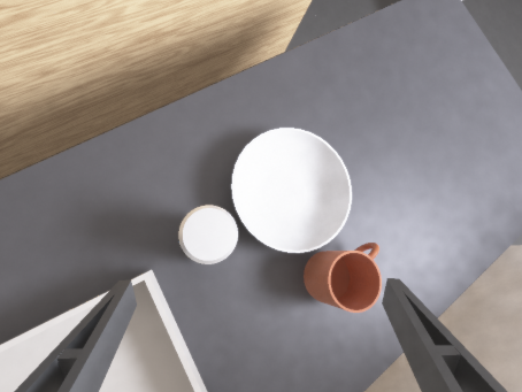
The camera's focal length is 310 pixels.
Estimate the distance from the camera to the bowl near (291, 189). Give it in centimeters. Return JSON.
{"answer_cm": 51.3}
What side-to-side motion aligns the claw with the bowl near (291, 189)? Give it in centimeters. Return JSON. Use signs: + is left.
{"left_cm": -5.2}
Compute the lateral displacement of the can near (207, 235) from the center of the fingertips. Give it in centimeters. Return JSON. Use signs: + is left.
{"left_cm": 5.8}
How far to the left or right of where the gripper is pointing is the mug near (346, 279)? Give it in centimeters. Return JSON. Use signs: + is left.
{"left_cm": -14.0}
